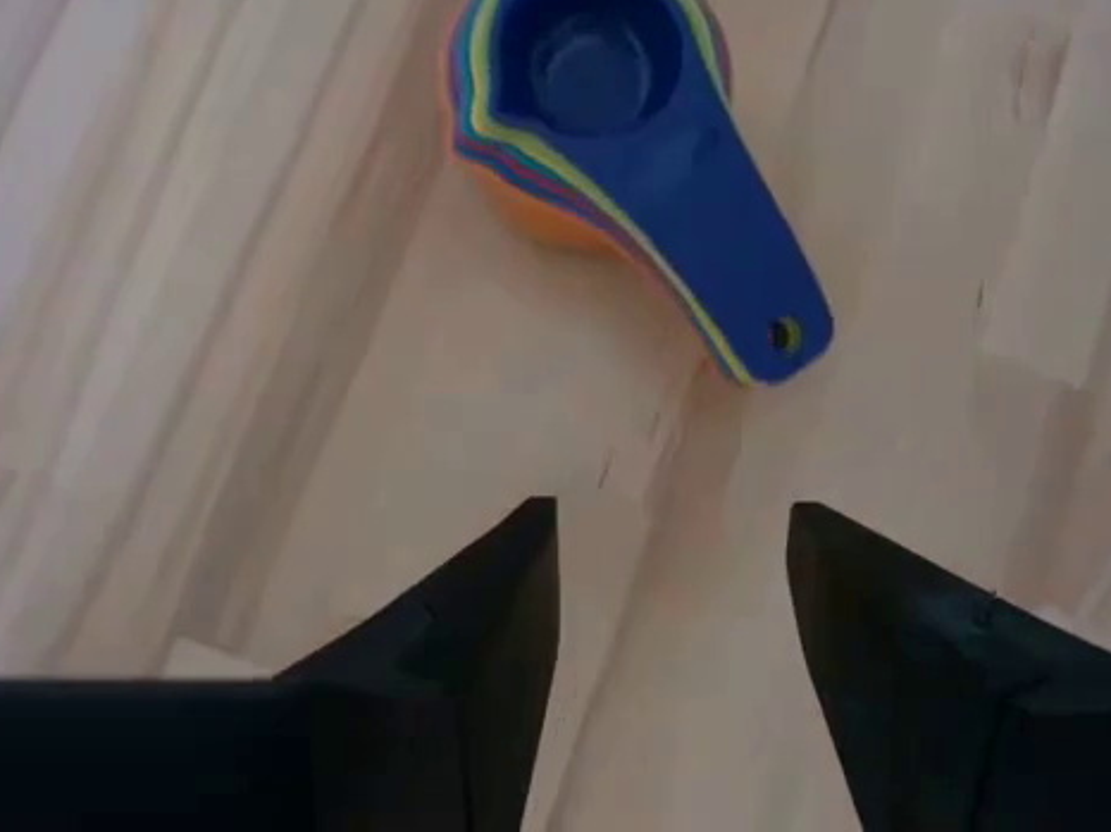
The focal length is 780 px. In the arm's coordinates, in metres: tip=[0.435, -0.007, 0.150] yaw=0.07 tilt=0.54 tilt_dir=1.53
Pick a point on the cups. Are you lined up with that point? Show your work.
Cups: at (594, 106)
Going straight down, the gripper lands at: (622, 551)
Gap right in the picture: about -0.013 m
Gap up in the picture: about 0.121 m
Picture right, in the arm's axes = (cos(yaw), sin(yaw)) = (cos(0.07), sin(0.07)) = (0.998, 0.070)
Picture up, in the arm's axes = (-sin(yaw), cos(yaw)) = (-0.070, 0.998)
Move = gap right * picture right + gap up * picture up = -0.013 * (0.998, 0.070) + 0.121 * (-0.070, 0.998) = (-0.021, 0.120) m
Goal = tip + move = (0.435, -0.007) + (-0.021, 0.120) = (0.414, 0.113) m
Length of the move = sqrt((-0.021)^2 + 0.120^2) = 0.122 m
Lined up (within 0.02 m)? 0.122 >= 0.02, so no
